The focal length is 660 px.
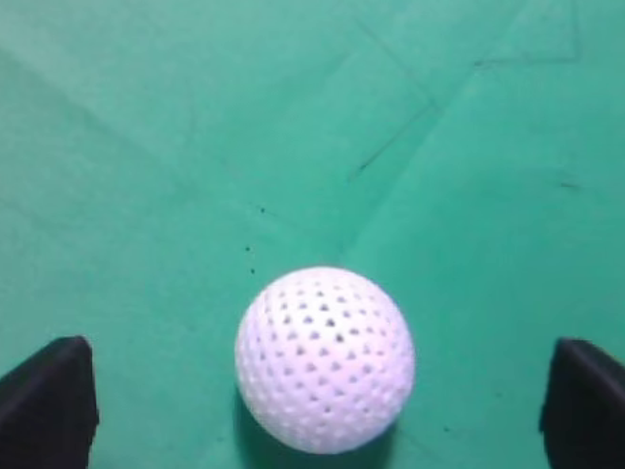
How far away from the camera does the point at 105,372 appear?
168 mm

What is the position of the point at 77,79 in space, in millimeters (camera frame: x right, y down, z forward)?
(-61, -40, 173)

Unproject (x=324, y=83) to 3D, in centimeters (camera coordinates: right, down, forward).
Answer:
(0.3, -4.1, 18.0)

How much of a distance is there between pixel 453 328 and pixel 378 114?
0.06m

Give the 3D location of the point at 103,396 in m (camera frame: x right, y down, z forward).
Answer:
(-0.051, 0.040, 0.166)

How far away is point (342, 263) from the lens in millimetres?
176

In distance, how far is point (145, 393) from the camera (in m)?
0.10

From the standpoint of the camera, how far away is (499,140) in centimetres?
18.4

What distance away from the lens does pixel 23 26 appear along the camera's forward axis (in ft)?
0.56

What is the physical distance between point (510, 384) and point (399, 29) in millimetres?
116

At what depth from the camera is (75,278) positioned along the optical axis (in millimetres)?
169

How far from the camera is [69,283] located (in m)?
0.17

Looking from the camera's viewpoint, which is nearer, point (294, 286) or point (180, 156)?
point (294, 286)

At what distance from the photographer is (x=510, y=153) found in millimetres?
184

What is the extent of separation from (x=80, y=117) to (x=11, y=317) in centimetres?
5.3

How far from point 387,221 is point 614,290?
2.59 inches

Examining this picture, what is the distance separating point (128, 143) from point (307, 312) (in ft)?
0.23

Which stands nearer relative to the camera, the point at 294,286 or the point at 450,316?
the point at 294,286

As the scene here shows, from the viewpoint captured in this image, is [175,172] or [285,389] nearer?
[285,389]

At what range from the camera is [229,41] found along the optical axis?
0.18 m

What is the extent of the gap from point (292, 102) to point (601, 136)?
0.09m
